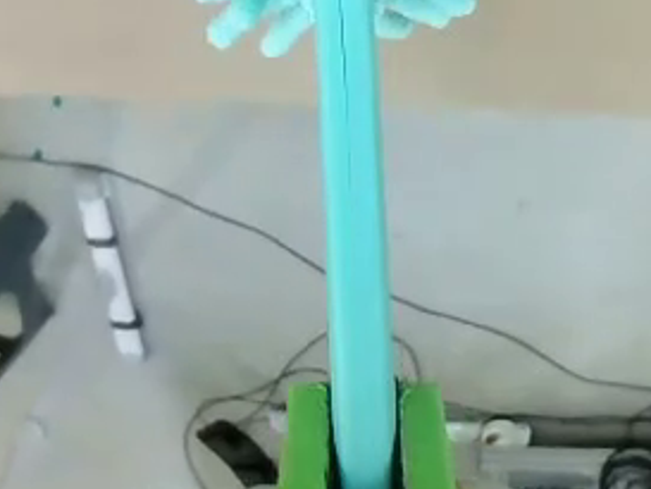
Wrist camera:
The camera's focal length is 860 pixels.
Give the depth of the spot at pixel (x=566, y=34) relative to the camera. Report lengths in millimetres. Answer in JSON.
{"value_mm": 450}
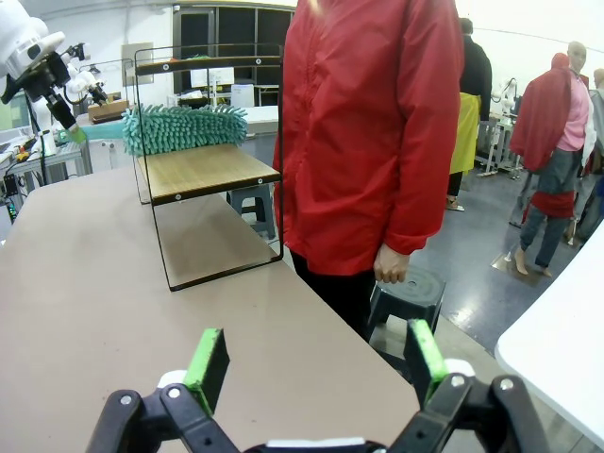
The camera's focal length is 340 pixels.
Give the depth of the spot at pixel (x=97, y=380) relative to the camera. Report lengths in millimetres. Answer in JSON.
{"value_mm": 345}
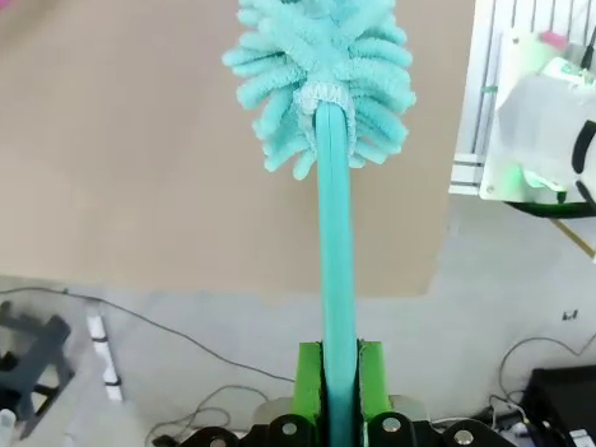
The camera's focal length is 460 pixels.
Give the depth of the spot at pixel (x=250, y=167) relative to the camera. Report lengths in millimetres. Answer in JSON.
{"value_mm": 462}
